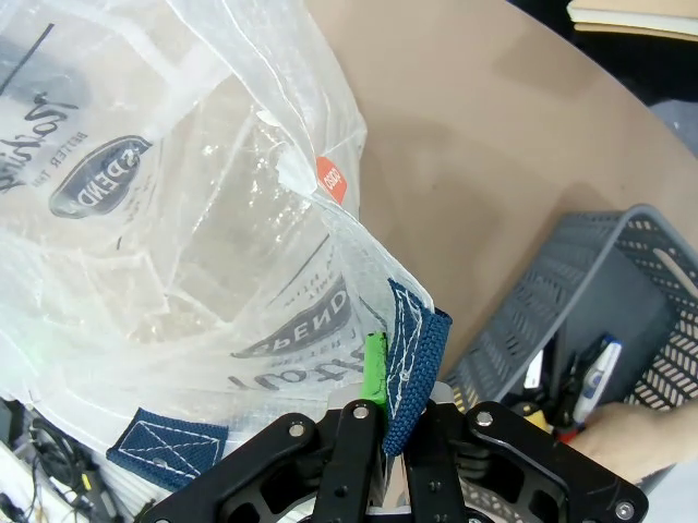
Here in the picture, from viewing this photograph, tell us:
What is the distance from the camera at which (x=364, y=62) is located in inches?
13.52

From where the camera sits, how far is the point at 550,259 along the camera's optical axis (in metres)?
0.317

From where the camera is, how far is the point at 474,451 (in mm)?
93

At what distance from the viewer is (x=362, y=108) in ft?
1.147

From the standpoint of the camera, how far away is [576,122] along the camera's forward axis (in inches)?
13.20

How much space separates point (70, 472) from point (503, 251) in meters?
0.740

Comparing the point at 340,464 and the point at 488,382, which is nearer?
the point at 340,464

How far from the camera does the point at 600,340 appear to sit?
1.121ft

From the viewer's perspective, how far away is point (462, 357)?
1.203 feet

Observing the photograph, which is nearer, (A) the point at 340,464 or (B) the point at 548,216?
(A) the point at 340,464

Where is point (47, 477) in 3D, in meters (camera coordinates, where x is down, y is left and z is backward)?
(0.382, 0.561, -0.491)

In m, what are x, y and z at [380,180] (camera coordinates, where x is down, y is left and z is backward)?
(-0.081, -0.023, -0.357)

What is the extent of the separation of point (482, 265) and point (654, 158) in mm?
238

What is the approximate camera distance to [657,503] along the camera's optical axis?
357mm

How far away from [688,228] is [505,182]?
0.243m

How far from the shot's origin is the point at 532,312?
0.949 feet

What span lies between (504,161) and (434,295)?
0.144 metres

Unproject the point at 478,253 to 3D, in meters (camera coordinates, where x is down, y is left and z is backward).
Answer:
(-0.014, -0.116, -0.359)

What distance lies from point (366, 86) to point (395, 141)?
0.196 ft

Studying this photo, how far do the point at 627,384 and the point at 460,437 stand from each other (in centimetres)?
37.6
